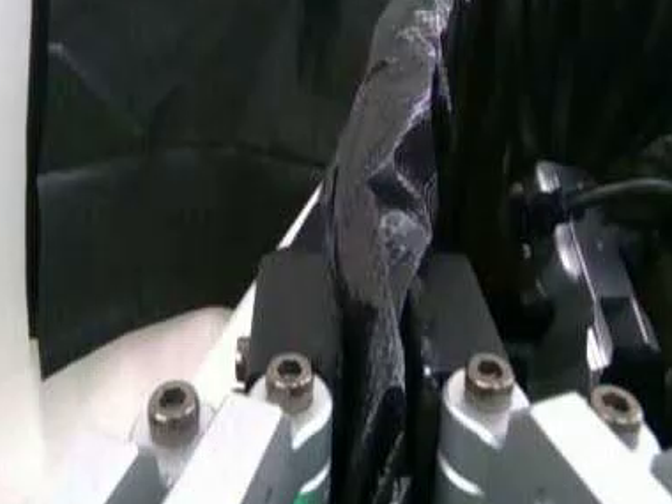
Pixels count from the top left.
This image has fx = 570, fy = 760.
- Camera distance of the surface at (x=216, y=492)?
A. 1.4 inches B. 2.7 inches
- B. 2.7 inches
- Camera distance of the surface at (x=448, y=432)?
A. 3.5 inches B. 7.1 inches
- A. 3.5 inches
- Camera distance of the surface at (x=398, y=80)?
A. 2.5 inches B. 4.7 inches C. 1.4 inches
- B. 4.7 inches
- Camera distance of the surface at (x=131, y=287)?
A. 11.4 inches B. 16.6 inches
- B. 16.6 inches
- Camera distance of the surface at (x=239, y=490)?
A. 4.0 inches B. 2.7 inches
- B. 2.7 inches
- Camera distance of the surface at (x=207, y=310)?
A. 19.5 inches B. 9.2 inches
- A. 19.5 inches
